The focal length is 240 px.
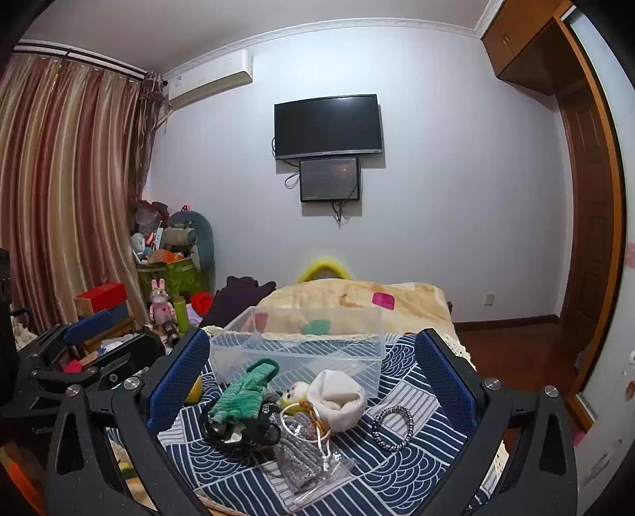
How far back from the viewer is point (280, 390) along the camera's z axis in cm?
32.2

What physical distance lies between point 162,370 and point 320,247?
166.6 centimetres

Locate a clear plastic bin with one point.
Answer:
[302,345]

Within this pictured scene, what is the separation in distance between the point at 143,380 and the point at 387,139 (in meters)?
1.75

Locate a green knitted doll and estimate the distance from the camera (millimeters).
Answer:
(238, 393), 243 millimeters

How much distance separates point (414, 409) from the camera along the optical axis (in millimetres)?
251

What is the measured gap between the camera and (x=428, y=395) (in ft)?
0.86

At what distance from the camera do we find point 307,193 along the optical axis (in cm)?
158.8

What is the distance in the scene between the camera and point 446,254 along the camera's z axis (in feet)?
5.05

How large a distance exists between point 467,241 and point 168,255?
2.12 metres

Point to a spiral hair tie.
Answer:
[393, 429]

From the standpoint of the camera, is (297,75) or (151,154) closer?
(297,75)

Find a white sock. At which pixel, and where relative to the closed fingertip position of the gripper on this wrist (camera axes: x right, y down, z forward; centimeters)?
[339, 395], offset (3.1, 10.8, 11.0)

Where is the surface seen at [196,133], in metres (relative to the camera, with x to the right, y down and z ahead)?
(-0.987, -1.115, 1.740)

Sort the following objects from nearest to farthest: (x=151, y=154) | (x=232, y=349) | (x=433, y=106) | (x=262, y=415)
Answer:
(x=262, y=415)
(x=232, y=349)
(x=433, y=106)
(x=151, y=154)

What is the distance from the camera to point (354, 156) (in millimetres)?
1477

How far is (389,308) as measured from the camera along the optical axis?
82.3cm

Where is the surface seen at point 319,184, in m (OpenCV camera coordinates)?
(0.056, -0.518, 1.556)

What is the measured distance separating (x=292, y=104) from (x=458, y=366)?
182.0cm

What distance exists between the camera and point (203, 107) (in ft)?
5.50

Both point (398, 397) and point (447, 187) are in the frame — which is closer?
point (398, 397)

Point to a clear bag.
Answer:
(302,457)
